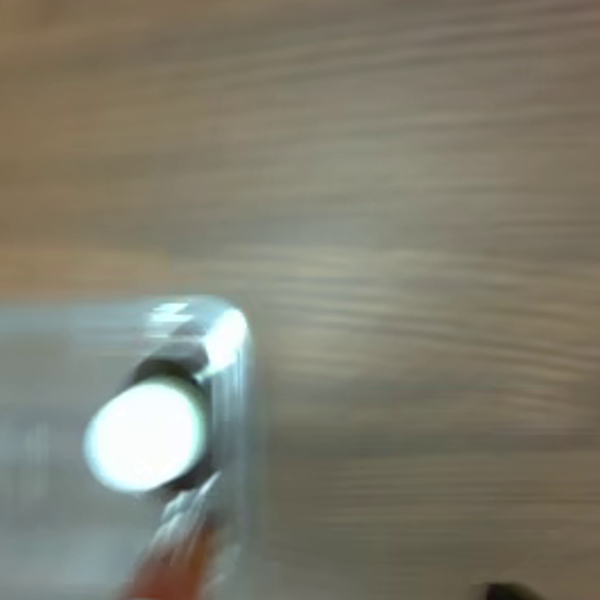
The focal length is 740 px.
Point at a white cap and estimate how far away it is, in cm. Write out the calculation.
Position in the image: (148, 429)
Edges: (89, 464), (204, 407)
Size in the image = √((204 − 89)² + (464 − 407)²) = 128 px
Physical size ≈ 3.8 cm
Depth = focal length × physical size / size in the image = 740 × 3.8 / 128 = 22.0 cm
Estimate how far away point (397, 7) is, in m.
0.322
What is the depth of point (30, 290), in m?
0.341
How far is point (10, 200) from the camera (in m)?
0.343
